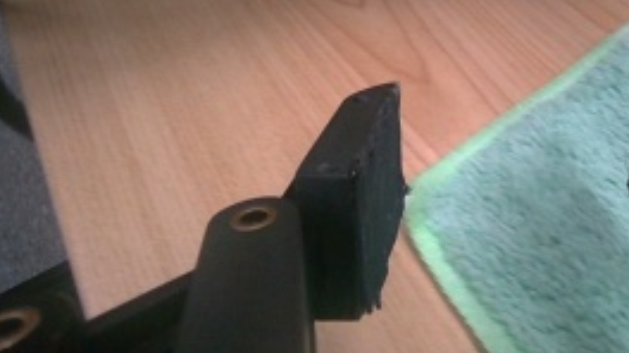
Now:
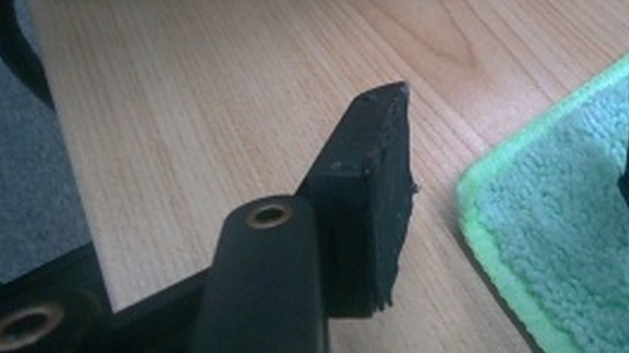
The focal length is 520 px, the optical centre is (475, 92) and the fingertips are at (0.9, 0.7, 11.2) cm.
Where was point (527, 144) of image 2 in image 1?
[471, 153]
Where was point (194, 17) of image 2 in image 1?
[165, 39]
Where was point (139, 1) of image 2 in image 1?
[113, 24]
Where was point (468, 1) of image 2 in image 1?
[423, 21]
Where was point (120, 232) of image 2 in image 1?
[93, 243]
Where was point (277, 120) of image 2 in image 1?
[243, 136]
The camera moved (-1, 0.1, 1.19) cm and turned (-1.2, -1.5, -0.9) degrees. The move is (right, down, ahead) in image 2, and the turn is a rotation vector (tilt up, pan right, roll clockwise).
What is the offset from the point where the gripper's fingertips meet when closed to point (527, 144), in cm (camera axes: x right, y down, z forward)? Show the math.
Same point in image 1: (471, 153)
Lens distortion: small
With the camera's turn undone = (471, 153) rotated by (1.2, 1.5, 0.9) degrees = (484, 142)
Disparity in x = 484 - 527 = -43 px
Pixels from centre = 484 - 475 = 9 px
Depth = (focal length * move right - pixels from centre * move ahead) / disparity = (520 * (-1) - 9 * 1.19) / (-43) = (-520 - 10.71) / (-43) = -530.71 / (-43) = 12.3 cm
Right of the camera = (x - centre x) * depth / focal length = (527 - 475) * 12.3 / 520 = 1.2 cm
Down from the camera = (y - centre y) * depth / focal length = (144 - 92) * 12.3 / 520 = 1.2 cm
Offset = (right, down, depth) - fingertips = (1.2, 1.2, 12.3) - (0.9, 0.7, 11.2) = (0.3, 0.5, 1.1) cm
Between the fingers? maybe
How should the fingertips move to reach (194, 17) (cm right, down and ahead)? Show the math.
Same point in image 1: (165, 39)
Lens distortion: small, but the point shifts too little to triangulate reliably
Depth by eye ~ 15.9 cm
Right of the camera = (x - centre x) * depth / focal length = (194 - 475) * 15.9 / 520 = -8.6 cm
Down from the camera = (y - centre y) * depth / focal length = (17 - 92) * 15.9 / 520 = -2.3 cm
Offset = (right, down, depth) - fingertips = (-8.6, -2.3, 15.9) - (0.9, 0.7, 11.2) = (-9.5, -3.0, 4.7) cm
Between the fingers? no
